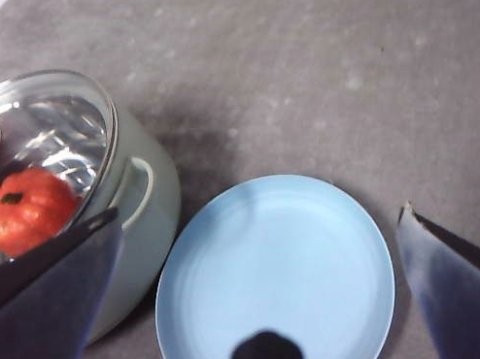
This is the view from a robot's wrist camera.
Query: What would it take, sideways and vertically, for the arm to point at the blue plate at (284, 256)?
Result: right by 2.2 cm / down by 17.1 cm
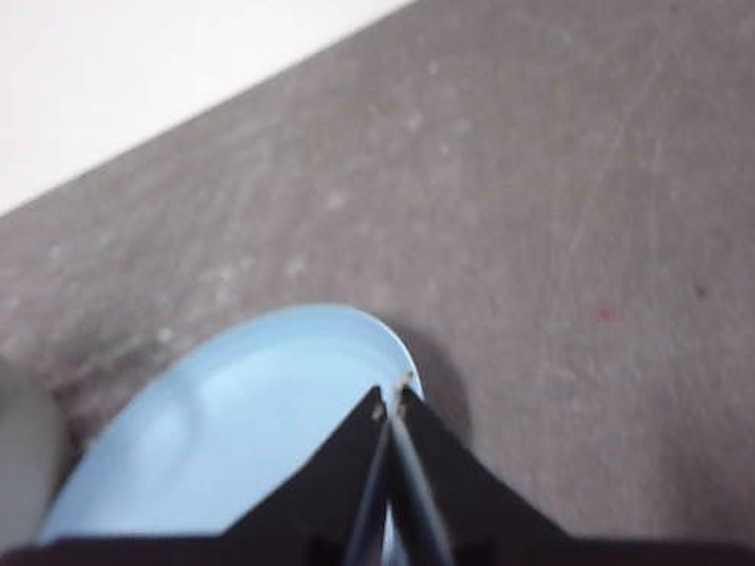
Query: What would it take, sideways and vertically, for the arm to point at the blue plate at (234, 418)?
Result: left by 8.0 cm / down by 12.8 cm
